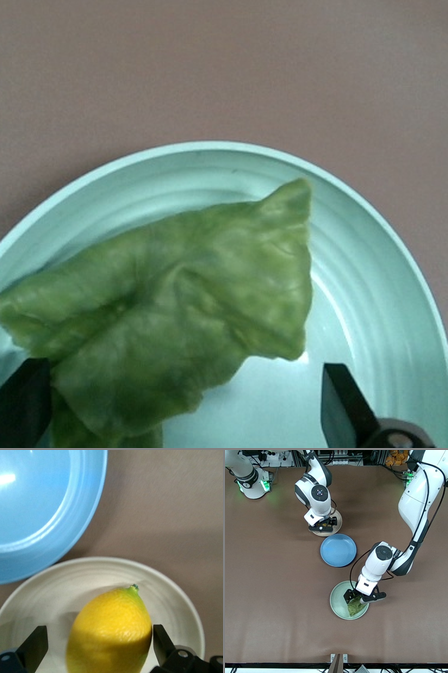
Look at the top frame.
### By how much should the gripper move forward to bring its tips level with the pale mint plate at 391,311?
Estimated 1.5 in.

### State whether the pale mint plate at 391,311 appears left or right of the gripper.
I'm going with right.

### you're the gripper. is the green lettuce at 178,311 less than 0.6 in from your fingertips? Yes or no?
no

